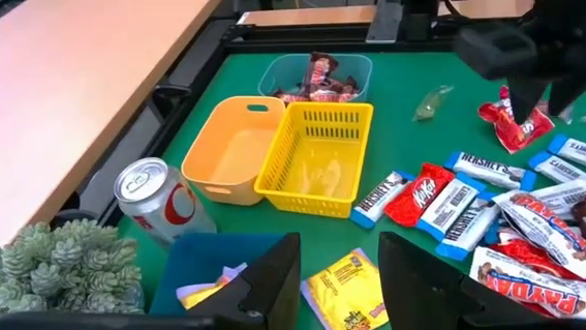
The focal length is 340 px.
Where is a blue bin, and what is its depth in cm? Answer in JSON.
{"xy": [283, 77], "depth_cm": 53.3}
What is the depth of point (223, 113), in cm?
47.8
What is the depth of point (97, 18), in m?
0.873
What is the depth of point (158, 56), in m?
0.673
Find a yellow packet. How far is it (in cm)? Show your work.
Location: (342, 295)
Edge pixels: (329, 266), (371, 329)
Size in the image = sqrt((371 - 329)^2 + (329 - 266)^2) = 76 px
Actual size: about 7.2 cm
Distance from the camera = focal length * actual size / size in the image = 340 * 7.2 / 76 = 32.2 cm
